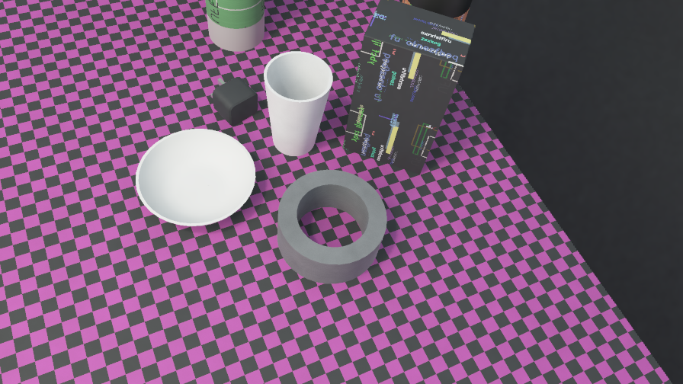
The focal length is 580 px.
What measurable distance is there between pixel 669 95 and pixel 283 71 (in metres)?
0.61

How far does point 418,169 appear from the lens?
2.296 feet

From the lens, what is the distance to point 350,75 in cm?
78.3

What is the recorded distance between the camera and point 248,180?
648 millimetres

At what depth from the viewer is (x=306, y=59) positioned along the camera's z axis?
25.34 inches

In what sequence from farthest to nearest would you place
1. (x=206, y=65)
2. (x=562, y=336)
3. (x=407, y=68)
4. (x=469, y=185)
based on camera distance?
(x=206, y=65), (x=469, y=185), (x=562, y=336), (x=407, y=68)

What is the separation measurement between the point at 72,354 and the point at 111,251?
0.11 m

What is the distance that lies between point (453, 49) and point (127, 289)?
405mm

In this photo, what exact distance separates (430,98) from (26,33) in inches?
21.26

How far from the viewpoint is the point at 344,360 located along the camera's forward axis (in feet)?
1.88

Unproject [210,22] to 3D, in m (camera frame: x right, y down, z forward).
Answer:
(-0.171, -0.222, 0.759)

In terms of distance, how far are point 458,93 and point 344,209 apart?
0.827 feet

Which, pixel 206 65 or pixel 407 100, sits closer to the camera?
pixel 407 100

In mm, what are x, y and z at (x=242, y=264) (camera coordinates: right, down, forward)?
(-105, 78, 617)

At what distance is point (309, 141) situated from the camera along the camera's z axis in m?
0.68

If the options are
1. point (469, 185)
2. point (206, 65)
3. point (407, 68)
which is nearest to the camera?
point (407, 68)

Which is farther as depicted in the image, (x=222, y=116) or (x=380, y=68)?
(x=222, y=116)

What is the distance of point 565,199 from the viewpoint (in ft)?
3.83

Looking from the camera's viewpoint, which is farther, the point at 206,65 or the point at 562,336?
the point at 206,65

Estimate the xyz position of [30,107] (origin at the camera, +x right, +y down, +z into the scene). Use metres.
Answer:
(-0.373, -0.101, 0.695)

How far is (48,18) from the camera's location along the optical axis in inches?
30.54

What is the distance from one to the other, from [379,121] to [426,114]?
0.192ft

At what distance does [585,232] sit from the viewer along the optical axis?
3.747 ft
